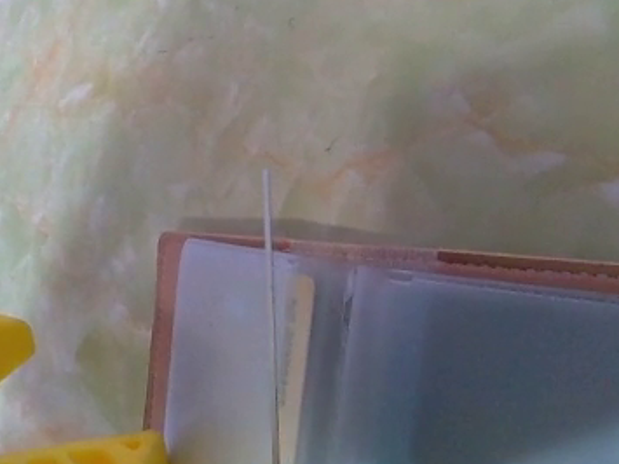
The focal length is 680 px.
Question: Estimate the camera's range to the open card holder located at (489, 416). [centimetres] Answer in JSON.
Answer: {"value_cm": 13.1}

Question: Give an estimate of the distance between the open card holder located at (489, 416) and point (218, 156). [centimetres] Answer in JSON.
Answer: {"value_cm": 11.5}

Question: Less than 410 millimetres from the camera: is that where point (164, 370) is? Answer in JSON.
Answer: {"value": true}

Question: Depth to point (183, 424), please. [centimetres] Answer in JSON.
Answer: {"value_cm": 18.6}

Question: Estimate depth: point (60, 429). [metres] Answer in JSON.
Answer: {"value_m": 0.252}

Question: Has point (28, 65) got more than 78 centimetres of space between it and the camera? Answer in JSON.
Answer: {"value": false}

